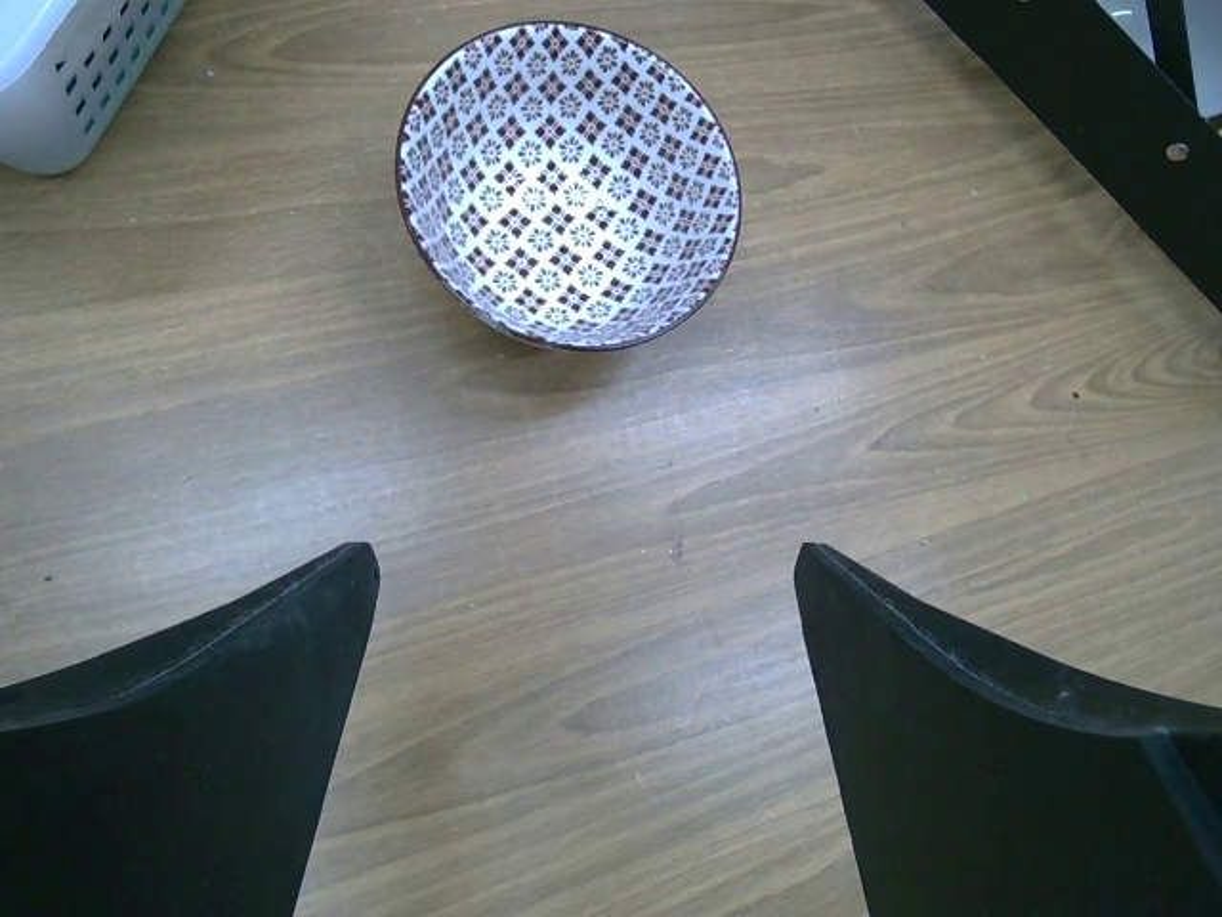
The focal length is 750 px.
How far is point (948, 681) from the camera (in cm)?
8.2
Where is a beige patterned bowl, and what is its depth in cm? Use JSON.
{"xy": [569, 201], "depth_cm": 29.8}
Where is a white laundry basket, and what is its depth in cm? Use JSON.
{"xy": [73, 56], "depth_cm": 21.7}
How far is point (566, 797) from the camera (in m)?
0.28
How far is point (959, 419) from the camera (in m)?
0.34
